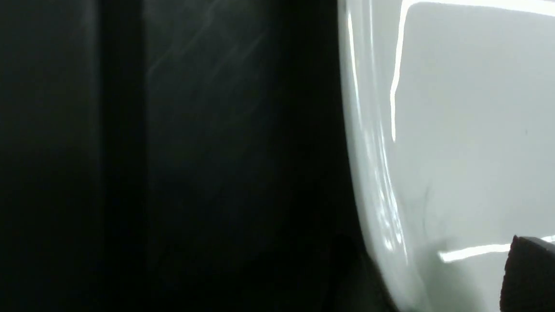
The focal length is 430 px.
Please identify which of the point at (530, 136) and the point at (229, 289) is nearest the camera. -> the point at (229, 289)
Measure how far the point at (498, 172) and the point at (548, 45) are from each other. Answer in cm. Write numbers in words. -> five centimetres
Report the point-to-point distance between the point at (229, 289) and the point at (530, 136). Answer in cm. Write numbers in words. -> twelve centimetres
